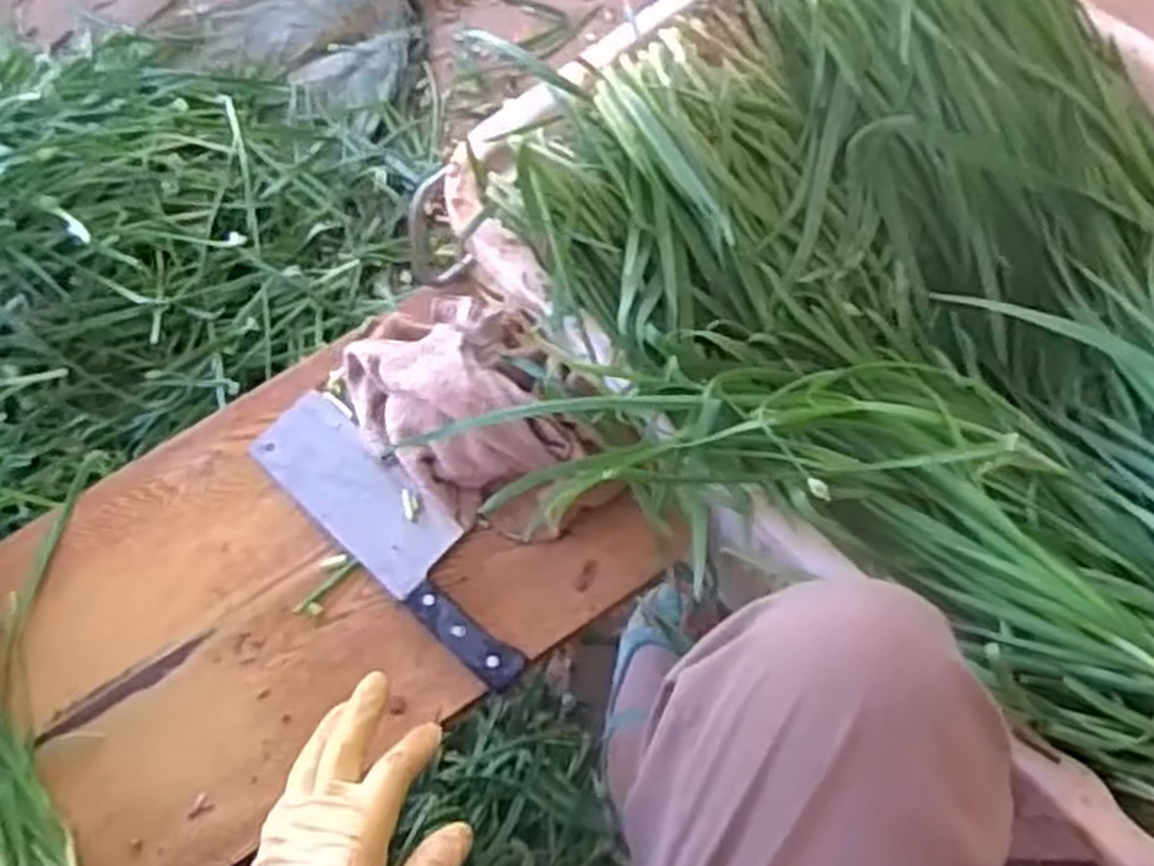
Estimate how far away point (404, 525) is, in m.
0.713
